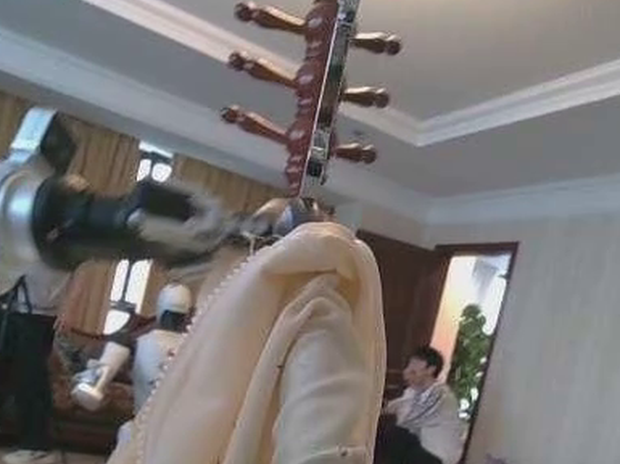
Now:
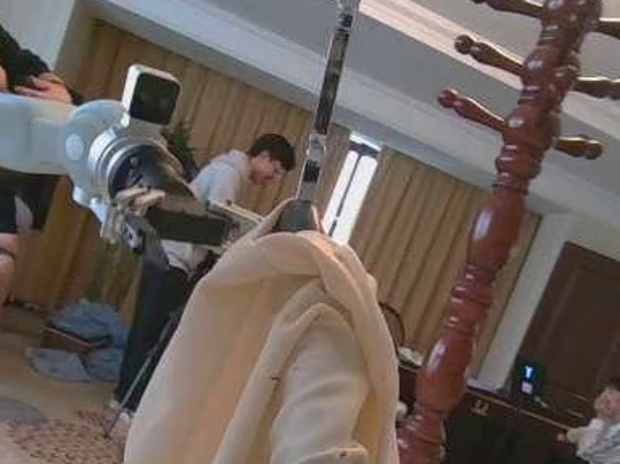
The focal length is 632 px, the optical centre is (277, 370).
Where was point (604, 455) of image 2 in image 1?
[420, 420]
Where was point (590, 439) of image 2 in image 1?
[406, 408]
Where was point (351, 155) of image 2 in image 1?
[144, 164]
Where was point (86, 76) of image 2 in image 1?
out of view
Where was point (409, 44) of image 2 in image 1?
[185, 52]
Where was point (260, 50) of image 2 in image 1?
[30, 62]
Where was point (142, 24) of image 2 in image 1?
out of view
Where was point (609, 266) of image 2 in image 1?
[398, 248]
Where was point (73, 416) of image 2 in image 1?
out of view
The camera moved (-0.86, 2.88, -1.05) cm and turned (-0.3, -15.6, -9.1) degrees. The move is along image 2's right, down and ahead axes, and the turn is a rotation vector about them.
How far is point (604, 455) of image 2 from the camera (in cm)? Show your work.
Same point in image 1: (420, 420)
Lens distortion: small
With the camera's turn undone = (420, 420) rotated by (0.3, 15.6, 9.1) degrees = (606, 461)
Disparity in y = 461 - 455 = 6 px, too small to triangulate
Depth: about 357.5 cm
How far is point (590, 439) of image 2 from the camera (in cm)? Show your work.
Same point in image 1: (406, 408)
Lens distortion: small
With the camera's turn undone = (406, 408) rotated by (0.3, 15.6, 9.1) degrees = (591, 445)
Disparity in y = 445 - 439 = 6 px, too small to triangulate
Depth: about 361.1 cm
